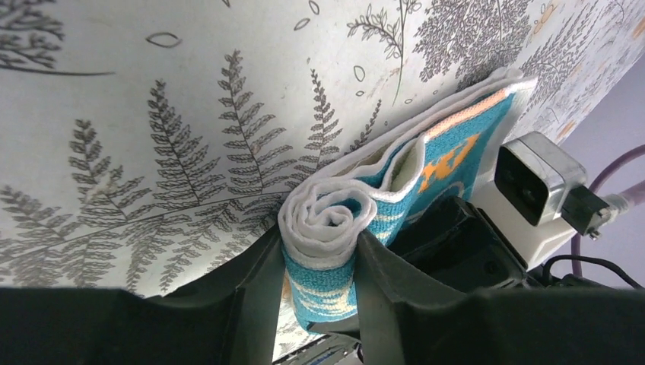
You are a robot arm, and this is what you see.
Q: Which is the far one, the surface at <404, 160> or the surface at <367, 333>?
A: The surface at <404, 160>
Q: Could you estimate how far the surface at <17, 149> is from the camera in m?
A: 0.065 meters
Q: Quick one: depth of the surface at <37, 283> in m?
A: 0.087 meters
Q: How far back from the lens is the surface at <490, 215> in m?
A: 0.228 meters
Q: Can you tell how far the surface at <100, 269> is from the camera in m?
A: 0.098 meters
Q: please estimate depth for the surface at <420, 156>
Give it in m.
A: 0.151 meters
